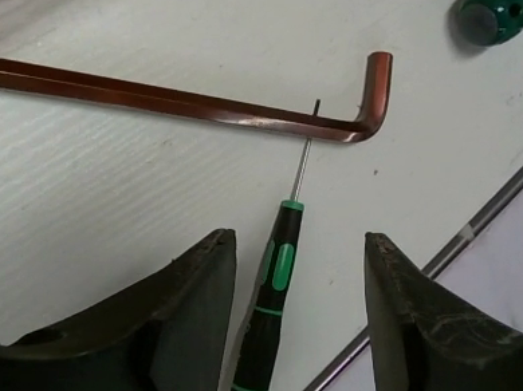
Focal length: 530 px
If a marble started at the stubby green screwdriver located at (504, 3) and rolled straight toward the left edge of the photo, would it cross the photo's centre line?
yes
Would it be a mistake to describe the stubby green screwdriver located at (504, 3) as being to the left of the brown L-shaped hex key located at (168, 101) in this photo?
yes
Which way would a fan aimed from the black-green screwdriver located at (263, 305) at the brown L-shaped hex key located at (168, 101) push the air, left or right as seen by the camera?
left
